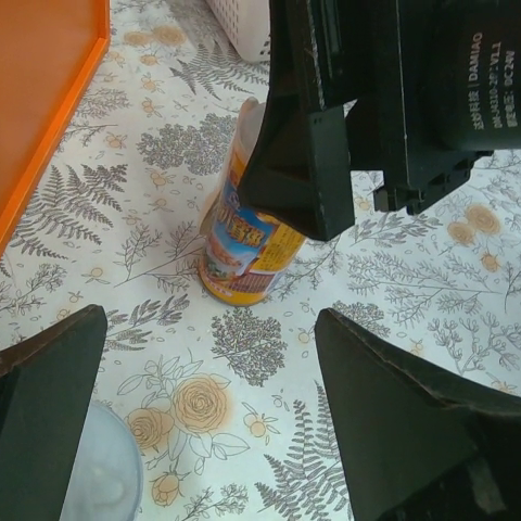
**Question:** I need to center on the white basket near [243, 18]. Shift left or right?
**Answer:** Right

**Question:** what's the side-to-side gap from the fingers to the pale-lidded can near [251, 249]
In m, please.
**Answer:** 0.026 m right

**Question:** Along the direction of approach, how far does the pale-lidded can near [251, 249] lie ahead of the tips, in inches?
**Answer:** Approximately 3.9 in

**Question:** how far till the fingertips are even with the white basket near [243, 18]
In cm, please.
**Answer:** Approximately 40.0 cm

